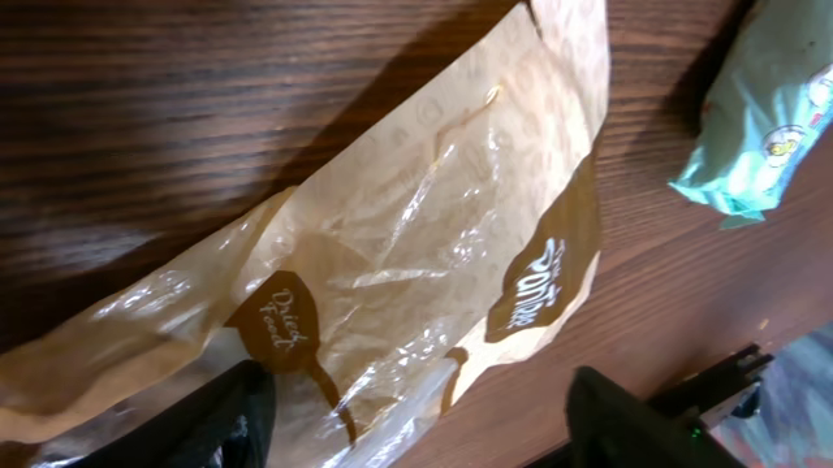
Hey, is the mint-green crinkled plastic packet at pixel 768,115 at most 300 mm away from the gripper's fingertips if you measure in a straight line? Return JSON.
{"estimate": true}
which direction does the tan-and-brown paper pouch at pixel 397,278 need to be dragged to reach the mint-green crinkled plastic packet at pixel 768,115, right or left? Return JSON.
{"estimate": "right"}
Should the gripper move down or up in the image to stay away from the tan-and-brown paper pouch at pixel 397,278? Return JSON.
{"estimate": "down"}
